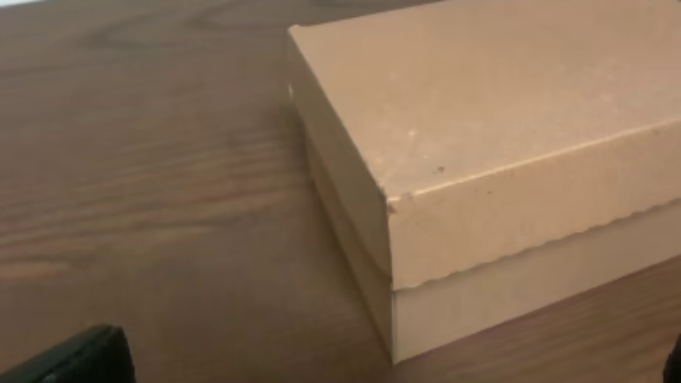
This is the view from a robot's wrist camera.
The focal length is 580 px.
Input: What distance is point (110,183) from the camera at?
Output: Roughly 36.1 cm
Input: So how far away from us is point (653,153) in this picture?
Output: Roughly 21.3 cm
Input: How far off is point (91,378) from whoever took this picture?
Output: Roughly 9.0 cm
Input: Are the camera and point (359,114) separated by more than 10 cm?
Output: Yes
Input: Depth to point (39,179), please.
Output: Roughly 36.8 cm
Input: Depth of point (337,169) from the viewer?
Output: Roughly 24.6 cm
Input: Depth of point (671,206) from the viewer?
Output: Roughly 25.0 cm
